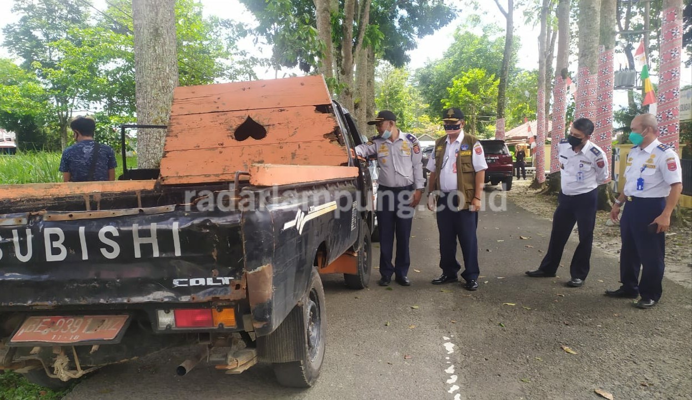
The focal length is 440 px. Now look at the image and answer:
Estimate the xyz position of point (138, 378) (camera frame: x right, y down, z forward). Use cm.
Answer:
(-140, 120, 297)

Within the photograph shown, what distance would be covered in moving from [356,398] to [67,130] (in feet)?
103

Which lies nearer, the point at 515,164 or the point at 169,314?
the point at 169,314

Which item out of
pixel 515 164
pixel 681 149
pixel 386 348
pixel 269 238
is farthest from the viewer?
pixel 515 164

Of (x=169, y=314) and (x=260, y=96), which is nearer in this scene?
(x=169, y=314)

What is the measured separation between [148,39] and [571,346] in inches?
219

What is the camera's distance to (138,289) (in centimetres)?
198

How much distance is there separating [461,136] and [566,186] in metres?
1.29

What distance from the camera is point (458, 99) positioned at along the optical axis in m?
35.5

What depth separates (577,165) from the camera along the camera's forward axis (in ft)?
15.5

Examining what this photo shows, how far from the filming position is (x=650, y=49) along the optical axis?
84.4 ft

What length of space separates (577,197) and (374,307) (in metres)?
2.51

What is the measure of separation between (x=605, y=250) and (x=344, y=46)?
8.23 meters

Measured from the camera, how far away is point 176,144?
3.91m

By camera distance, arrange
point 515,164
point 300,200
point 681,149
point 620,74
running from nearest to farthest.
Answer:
point 300,200
point 681,149
point 620,74
point 515,164

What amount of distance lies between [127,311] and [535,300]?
3.80 metres

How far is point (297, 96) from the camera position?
403 centimetres

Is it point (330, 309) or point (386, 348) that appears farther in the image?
point (330, 309)

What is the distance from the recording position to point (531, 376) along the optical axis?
296cm

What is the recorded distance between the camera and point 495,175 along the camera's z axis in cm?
1597

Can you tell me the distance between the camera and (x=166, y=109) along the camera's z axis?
5.55 metres

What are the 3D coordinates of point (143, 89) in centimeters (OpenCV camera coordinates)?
(-252, -138, 548)

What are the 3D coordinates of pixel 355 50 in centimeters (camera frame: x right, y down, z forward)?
(29, -480, 1414)
